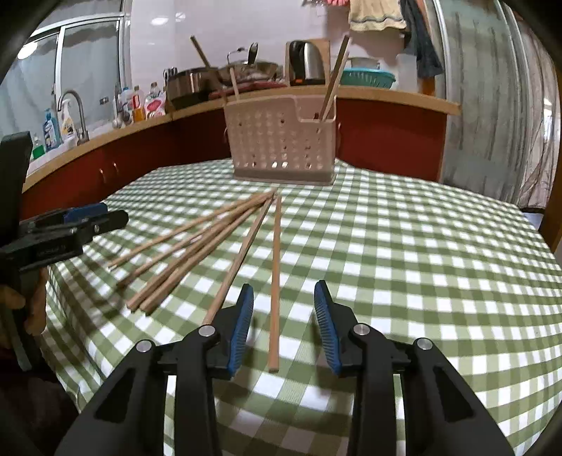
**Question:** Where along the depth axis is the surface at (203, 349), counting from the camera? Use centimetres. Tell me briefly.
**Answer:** Around 6.8 centimeters.

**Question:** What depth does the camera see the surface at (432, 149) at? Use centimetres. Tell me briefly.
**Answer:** Maybe 49.7 centimeters.

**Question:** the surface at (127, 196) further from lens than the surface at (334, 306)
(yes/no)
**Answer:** yes

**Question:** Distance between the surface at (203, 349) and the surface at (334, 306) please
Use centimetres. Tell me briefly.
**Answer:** About 6.2 centimeters apart.

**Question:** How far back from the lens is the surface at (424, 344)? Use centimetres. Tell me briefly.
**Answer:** It's roughly 6.3 centimeters from the lens.

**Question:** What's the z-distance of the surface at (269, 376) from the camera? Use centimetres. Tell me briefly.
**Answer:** About 11.1 centimeters.

